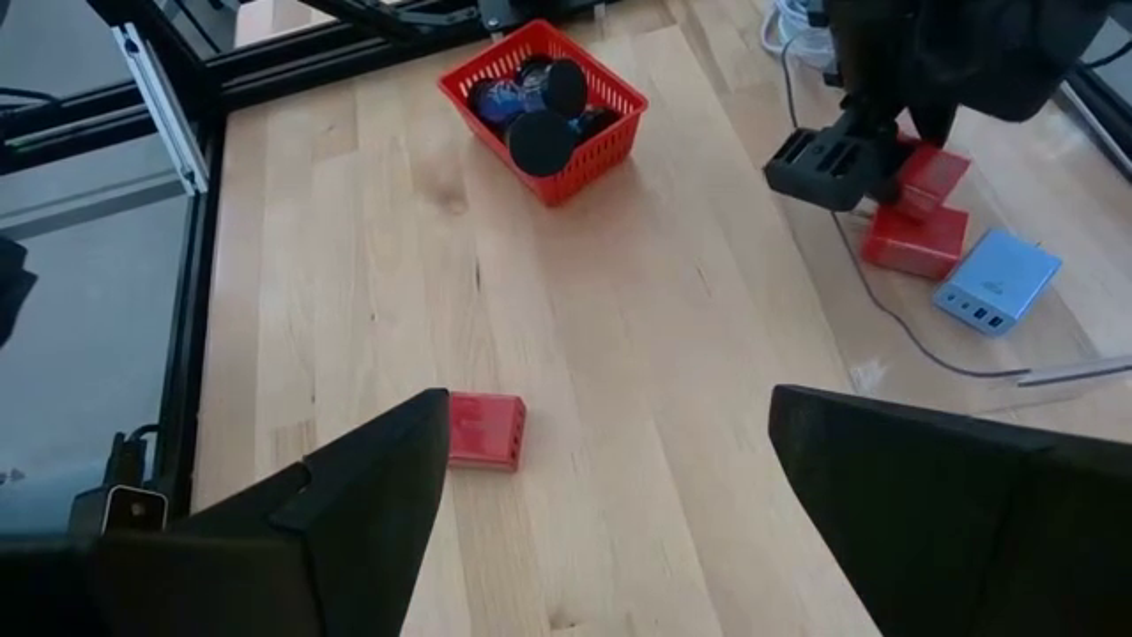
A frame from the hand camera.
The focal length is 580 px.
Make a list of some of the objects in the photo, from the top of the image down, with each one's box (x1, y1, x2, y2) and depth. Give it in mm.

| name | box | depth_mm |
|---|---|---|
| red plastic basket | [439, 19, 647, 205] | 451 |
| black cylindrical object | [571, 108, 621, 145] | 458 |
| blue box | [932, 228, 1061, 336] | 360 |

